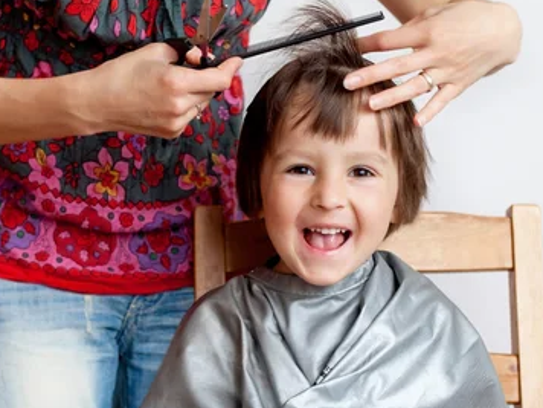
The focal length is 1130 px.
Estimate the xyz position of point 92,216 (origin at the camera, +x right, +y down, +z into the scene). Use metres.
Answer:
(-0.21, 0.01, 1.32)

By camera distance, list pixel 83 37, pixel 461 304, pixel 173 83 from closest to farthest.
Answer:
1. pixel 173 83
2. pixel 83 37
3. pixel 461 304

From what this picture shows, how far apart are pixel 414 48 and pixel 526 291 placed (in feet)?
1.24

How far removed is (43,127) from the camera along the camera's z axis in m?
1.09

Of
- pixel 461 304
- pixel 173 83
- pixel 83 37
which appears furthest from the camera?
pixel 461 304

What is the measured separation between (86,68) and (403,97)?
361 mm

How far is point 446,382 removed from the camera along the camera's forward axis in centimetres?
129

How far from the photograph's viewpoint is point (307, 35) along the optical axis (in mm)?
1117

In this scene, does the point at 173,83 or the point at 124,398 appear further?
the point at 124,398

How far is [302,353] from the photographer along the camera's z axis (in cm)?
128

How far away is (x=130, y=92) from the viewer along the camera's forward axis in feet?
3.43

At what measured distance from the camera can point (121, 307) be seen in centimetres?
136

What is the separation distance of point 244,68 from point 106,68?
0.93m

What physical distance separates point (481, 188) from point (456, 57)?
814 millimetres

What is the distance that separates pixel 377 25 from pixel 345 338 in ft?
2.90

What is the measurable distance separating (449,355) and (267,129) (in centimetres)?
34

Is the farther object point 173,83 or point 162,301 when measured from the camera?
point 162,301

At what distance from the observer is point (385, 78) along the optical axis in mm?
1212

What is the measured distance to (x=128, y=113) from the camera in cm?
106

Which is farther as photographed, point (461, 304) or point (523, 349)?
point (461, 304)

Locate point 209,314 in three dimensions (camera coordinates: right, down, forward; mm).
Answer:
(-73, 129, 1323)

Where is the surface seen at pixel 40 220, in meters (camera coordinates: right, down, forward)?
(-0.27, 0.02, 1.33)

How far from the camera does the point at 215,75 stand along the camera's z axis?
104cm
